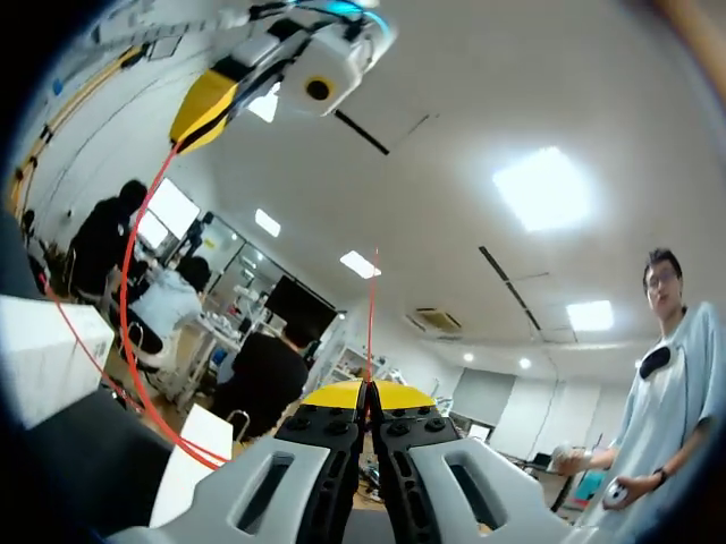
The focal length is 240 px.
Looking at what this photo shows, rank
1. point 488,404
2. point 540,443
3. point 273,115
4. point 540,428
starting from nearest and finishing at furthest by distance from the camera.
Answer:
point 273,115
point 540,443
point 540,428
point 488,404

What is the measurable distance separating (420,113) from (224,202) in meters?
4.961

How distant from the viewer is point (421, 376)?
16.482 ft

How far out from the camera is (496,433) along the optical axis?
3.656 metres

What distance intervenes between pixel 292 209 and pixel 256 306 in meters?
1.558

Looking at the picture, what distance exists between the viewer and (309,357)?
5.376 metres

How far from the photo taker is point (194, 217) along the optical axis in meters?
1.732

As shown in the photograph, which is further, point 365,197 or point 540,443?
point 540,443

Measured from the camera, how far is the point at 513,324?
296.5 centimetres

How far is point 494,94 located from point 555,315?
2.572 meters

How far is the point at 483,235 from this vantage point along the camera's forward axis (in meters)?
2.043

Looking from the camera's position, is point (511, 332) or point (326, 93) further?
point (511, 332)

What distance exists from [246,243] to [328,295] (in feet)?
8.244

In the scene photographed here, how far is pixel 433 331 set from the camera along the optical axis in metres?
4.663

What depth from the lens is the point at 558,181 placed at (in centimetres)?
111.5

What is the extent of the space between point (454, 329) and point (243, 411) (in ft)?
12.730

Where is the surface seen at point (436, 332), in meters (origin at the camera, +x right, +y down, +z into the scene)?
(1.378, 1.143, 4.699)

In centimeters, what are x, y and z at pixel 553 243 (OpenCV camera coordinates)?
(159.6, -29.5, 161.2)

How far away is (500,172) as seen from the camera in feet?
4.488

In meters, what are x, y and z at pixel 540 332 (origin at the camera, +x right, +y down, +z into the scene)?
(2.464, 0.799, 2.729)

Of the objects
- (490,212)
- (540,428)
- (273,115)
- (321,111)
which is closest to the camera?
(321,111)

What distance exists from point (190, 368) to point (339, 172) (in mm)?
2278

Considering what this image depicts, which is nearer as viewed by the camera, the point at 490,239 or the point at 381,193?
the point at 490,239
